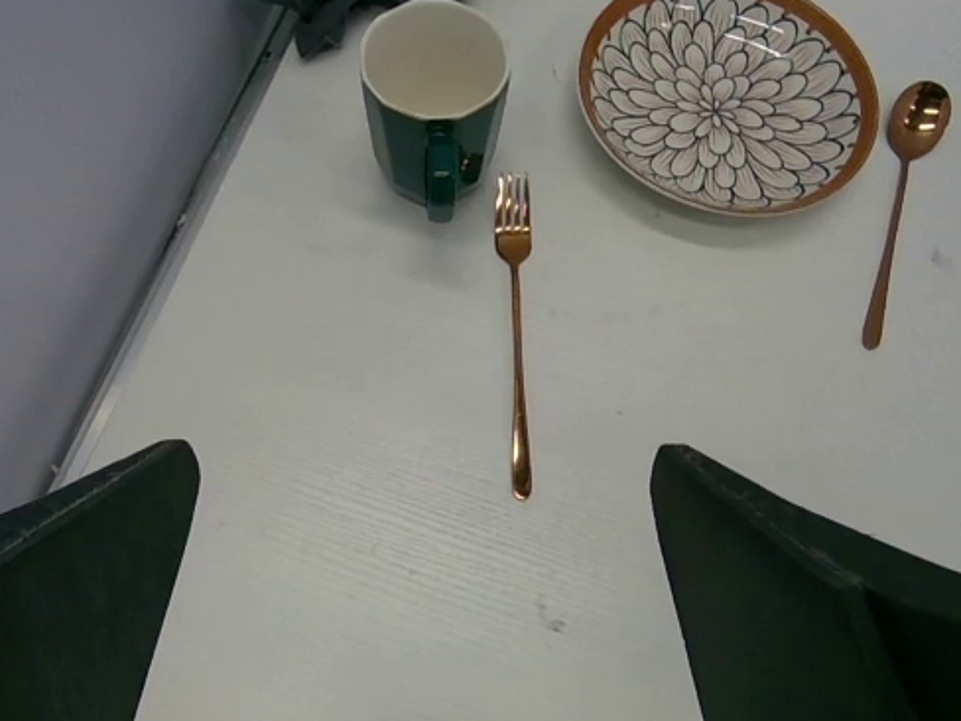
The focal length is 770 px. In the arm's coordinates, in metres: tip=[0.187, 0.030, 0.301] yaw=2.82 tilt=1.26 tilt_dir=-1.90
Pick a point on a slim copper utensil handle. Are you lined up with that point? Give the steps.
Slim copper utensil handle: at (875, 322)
Going straight down, the gripper lands at: (429, 596)
Gap right in the picture ≈ 0.281 m
Gap up in the picture ≈ 0.168 m
Picture right, in the arm's axes = (cos(yaw), sin(yaw)) = (cos(2.82), sin(2.82)) = (-0.949, 0.316)
Picture up, in the arm's axes = (-sin(yaw), cos(yaw)) = (-0.316, -0.949)
Move = gap right * picture right + gap up * picture up = 0.281 * (-0.949, 0.316) + 0.168 * (-0.316, -0.949) = (-0.320, -0.071) m
Goal = tip + move = (0.187, 0.030) + (-0.320, -0.071) = (-0.133, -0.041) m
Distance to move = sqrt((-0.320)^2 + (-0.071)^2) = 0.328 m
Lined up (within 0.02 m)? 0.328 >= 0.02, so no
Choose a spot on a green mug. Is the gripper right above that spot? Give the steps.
Green mug: at (432, 52)
Going straight down, the gripper lands at: (429, 596)
Gap right in the picture ≈ -0.002 m
Gap up in the picture ≈ 0.278 m
Picture right, in the arm's axes = (cos(yaw), sin(yaw)) = (cos(2.82), sin(2.82)) = (-0.949, 0.316)
Picture up, in the arm's axes = (-sin(yaw), cos(yaw)) = (-0.316, -0.949)
Move = gap right * picture right + gap up * picture up = -0.002 * (-0.949, 0.316) + 0.278 * (-0.316, -0.949) = (-0.086, -0.264) m
Goal = tip + move = (0.187, 0.030) + (-0.086, -0.264) = (0.101, -0.234) m
Distance to move = sqrt((-0.086)^2 + (-0.264)^2) = 0.278 m
Lined up (within 0.02 m)? 0.278 >= 0.02, so no
